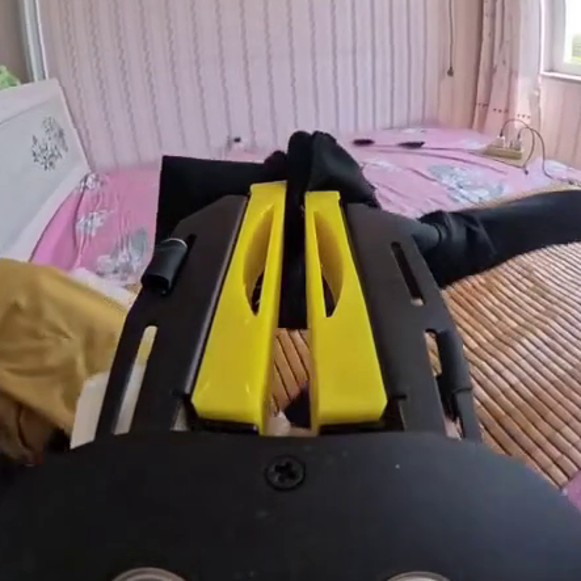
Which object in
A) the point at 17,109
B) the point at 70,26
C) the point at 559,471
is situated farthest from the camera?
the point at 70,26

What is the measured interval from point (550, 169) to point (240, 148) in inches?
64.45

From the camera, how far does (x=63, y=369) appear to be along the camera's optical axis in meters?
0.476

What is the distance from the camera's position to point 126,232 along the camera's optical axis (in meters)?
1.208

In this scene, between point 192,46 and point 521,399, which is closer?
point 521,399

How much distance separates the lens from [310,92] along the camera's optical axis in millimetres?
1880

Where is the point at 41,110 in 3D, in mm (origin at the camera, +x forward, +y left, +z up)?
(1210, 1064, 674)

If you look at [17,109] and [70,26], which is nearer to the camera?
[17,109]

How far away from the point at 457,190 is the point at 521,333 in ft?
2.638

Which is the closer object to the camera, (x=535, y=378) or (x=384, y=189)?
(x=535, y=378)

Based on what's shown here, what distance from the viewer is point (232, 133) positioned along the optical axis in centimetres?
189.5

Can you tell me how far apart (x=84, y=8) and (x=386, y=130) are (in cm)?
184.4

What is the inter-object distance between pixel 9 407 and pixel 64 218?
41.19 inches

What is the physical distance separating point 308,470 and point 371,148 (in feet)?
6.325

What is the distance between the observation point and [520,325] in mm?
746

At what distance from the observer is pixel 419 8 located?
172.7 centimetres

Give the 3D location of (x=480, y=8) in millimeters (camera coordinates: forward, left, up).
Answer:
(1821, -1356, 1857)

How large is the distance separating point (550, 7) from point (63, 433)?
10.167 feet

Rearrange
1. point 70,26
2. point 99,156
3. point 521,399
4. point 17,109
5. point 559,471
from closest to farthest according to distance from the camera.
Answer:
1. point 559,471
2. point 521,399
3. point 17,109
4. point 70,26
5. point 99,156

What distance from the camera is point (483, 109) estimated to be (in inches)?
85.68

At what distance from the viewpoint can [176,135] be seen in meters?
1.810

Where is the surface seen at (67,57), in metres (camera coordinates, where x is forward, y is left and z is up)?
(1.384, 1.147, 1.076)

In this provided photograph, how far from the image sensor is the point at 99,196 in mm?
1465
